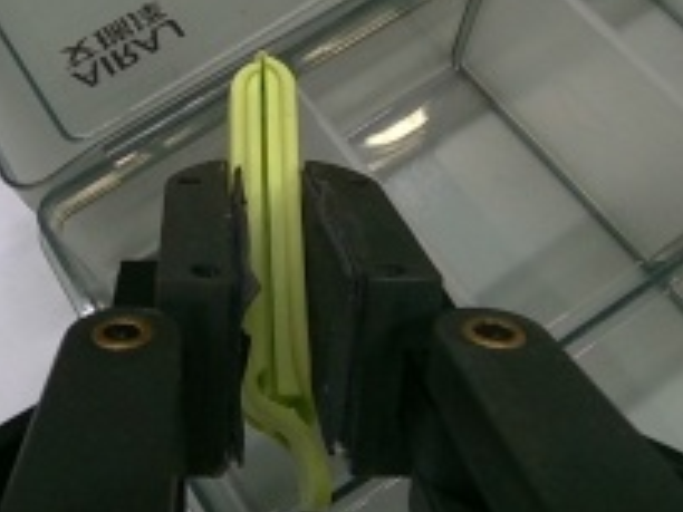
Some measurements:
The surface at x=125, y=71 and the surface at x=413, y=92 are 6.4 centimeters apart.
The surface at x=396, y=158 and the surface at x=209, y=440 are 9.4 centimeters apart.
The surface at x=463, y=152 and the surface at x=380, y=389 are 9.0 centimeters apart.
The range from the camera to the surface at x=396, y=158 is 16.1 centimeters.
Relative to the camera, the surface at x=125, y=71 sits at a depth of 15.1 centimeters.
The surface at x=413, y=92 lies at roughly 16.7 centimeters from the camera.
